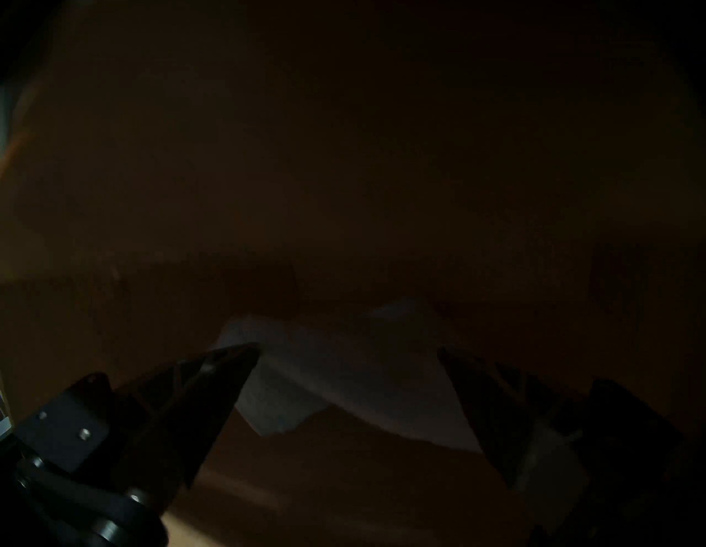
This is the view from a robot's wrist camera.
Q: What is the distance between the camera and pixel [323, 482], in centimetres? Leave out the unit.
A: 14.1
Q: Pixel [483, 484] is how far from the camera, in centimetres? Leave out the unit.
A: 12.3
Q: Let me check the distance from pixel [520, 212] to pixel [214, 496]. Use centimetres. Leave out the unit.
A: 35.7
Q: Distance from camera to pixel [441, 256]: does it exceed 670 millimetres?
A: no
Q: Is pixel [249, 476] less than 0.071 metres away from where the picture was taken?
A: no
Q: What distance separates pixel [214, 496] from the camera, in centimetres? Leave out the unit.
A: 13.6
